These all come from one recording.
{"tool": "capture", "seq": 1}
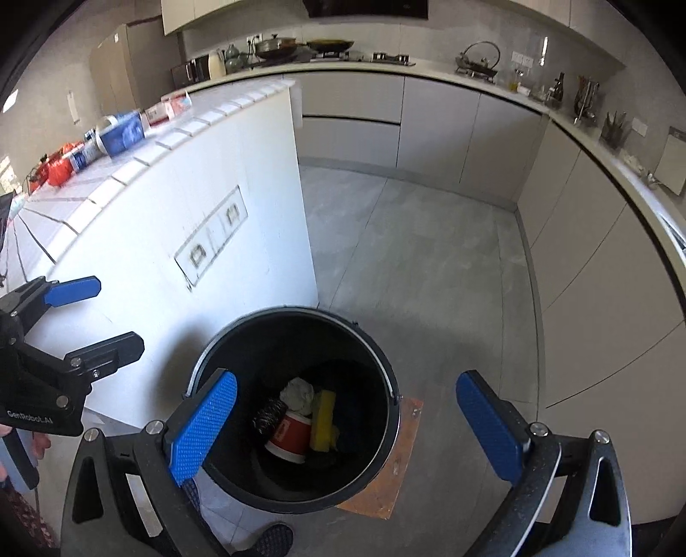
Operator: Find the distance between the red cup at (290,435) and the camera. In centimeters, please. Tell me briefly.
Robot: I'd estimate 37.7 cm.
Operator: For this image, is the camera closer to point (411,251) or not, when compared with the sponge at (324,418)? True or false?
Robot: false
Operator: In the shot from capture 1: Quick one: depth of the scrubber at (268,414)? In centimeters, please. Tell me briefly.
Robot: Its depth is about 40.5 cm.
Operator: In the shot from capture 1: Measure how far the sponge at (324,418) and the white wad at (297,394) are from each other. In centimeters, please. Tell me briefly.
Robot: I get 10.2 cm.
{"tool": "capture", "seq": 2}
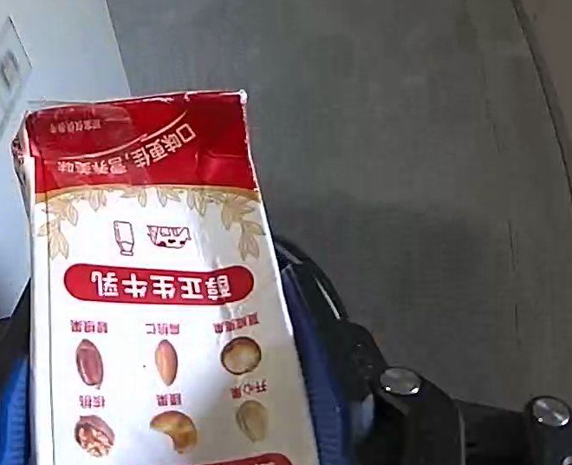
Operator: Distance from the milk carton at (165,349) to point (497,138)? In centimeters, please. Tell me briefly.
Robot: ~134.2 cm
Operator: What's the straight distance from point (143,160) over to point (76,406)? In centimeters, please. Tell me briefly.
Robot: Roughly 5.0 cm.
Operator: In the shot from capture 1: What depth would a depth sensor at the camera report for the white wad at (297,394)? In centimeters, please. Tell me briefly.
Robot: That's 44.4 cm.
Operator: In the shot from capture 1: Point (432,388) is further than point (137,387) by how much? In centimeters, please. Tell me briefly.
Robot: 59.7 cm.
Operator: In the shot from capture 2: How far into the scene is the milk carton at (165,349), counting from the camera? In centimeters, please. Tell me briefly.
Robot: 9.1 cm, roughly.
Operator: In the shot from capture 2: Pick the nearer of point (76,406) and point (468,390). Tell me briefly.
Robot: Going with point (76,406).
